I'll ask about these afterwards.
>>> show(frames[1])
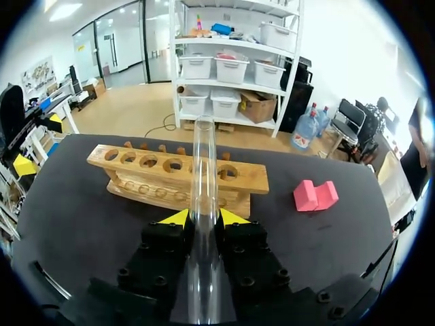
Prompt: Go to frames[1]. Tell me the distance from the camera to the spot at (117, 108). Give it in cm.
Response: The scene depth at the spot at (117, 108) is 207.5 cm.

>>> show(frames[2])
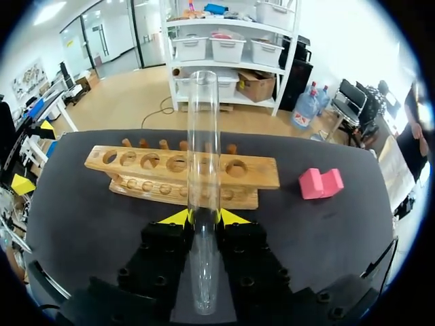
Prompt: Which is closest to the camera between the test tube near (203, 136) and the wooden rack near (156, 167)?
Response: Between the test tube near (203, 136) and the wooden rack near (156, 167), the one more in the foreground is the test tube.

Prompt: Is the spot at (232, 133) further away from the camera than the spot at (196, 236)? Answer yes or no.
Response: Yes.

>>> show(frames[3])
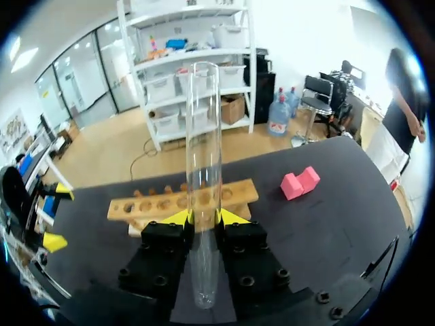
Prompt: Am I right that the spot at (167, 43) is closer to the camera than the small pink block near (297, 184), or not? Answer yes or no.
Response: No.

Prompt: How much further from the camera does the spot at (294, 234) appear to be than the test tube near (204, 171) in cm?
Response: The additional distance from the camera to the spot at (294, 234), beyond the test tube near (204, 171), is 11.4 cm.

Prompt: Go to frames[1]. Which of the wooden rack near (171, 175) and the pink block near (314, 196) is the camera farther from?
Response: Measured from the camera, the farther of the wooden rack near (171, 175) and the pink block near (314, 196) is the pink block.

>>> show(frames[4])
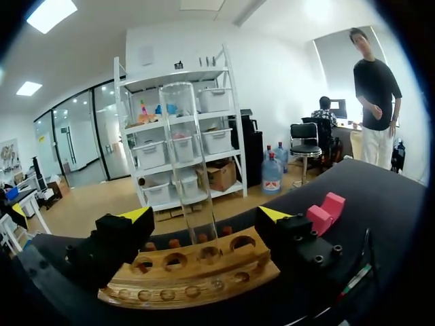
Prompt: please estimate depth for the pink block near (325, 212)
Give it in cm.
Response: From where the picture was taken, the pink block near (325, 212) is about 15.5 cm away.

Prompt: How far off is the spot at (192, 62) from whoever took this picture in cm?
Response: The scene depth at the spot at (192, 62) is 155.0 cm.

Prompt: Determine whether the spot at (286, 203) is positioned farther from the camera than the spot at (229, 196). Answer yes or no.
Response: No.

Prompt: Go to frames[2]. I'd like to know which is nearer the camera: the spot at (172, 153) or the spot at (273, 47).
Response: Between the spot at (172, 153) and the spot at (273, 47), the one that comes first in depth is the spot at (172, 153).

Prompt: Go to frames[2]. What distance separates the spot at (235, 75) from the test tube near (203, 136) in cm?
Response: Measured point to point, the spot at (235, 75) and the test tube near (203, 136) are 145.5 cm apart.

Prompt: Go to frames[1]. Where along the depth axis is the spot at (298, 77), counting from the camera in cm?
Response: The camera's distance to the spot at (298, 77) comes out to 125.0 cm.

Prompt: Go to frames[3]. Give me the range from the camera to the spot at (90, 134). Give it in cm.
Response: From the lens, the spot at (90, 134) is about 235.4 cm away.

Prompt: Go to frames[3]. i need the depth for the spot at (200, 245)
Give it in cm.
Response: Relative to the camera, the spot at (200, 245) sits at a depth of 8.4 cm.

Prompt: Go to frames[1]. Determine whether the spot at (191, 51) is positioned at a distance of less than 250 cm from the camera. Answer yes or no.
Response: Yes.

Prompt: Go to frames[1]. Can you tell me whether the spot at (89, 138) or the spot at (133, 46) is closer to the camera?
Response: The spot at (89, 138) and the spot at (133, 46) differ in depth, and the closer of them is the spot at (89, 138).

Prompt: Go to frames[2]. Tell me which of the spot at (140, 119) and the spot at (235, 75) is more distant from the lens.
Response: Of the spot at (140, 119) and the spot at (235, 75), the one with the larger depth is the spot at (140, 119).

